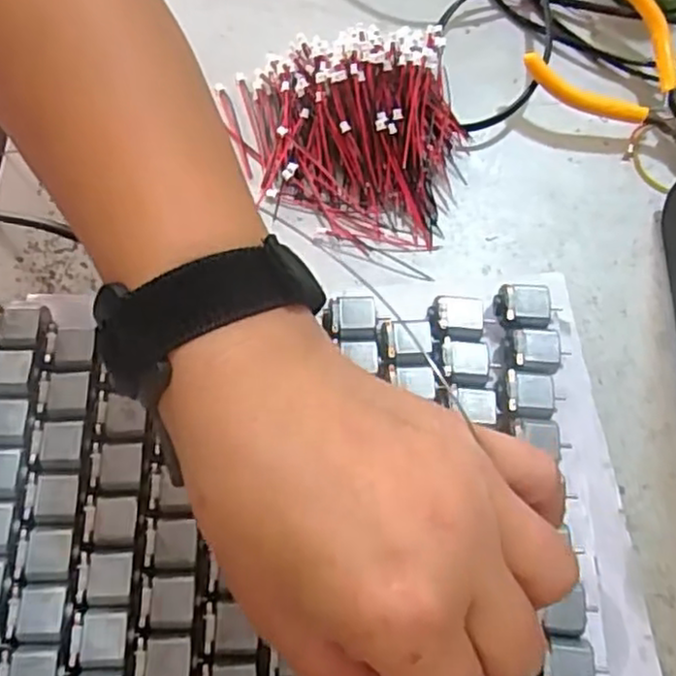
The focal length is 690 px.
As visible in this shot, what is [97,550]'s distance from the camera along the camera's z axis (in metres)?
0.268

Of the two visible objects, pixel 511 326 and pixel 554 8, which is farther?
pixel 554 8

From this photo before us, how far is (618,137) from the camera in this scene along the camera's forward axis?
1.135 ft

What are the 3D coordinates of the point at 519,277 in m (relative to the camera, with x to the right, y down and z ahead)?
(0.085, -0.029, 0.322)

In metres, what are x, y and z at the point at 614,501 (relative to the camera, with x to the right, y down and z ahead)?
(0.114, 0.066, 0.293)

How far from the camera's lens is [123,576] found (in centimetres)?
26.7

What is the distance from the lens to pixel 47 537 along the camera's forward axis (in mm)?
269

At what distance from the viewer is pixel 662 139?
34.4 centimetres

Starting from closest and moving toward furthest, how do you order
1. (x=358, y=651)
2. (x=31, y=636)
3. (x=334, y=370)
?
(x=358, y=651) → (x=334, y=370) → (x=31, y=636)

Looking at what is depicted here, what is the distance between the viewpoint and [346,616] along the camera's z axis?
174 mm

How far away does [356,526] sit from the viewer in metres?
0.177

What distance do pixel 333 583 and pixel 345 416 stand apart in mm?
42

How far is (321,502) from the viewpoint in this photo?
0.178 metres

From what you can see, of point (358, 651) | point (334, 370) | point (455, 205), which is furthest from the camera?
point (455, 205)

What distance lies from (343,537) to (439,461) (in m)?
0.036

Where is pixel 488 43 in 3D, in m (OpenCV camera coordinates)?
(0.084, -0.164, 0.364)

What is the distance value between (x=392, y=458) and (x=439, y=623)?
0.040m

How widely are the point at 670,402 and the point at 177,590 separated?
0.218 meters

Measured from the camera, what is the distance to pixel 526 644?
0.195 meters

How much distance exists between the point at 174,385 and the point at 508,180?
215 mm

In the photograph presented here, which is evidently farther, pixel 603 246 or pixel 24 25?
pixel 603 246

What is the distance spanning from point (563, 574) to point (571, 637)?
3.24 inches

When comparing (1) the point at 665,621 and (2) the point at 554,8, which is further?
(2) the point at 554,8
